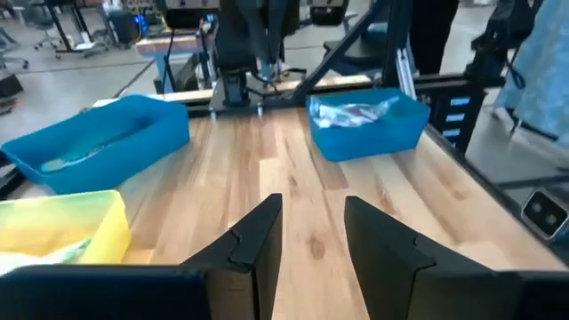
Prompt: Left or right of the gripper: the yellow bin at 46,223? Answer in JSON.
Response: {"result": "left"}

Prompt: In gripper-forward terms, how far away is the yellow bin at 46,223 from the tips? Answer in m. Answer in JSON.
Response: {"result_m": 0.216}

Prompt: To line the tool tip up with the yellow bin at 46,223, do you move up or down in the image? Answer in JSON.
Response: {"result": "down"}

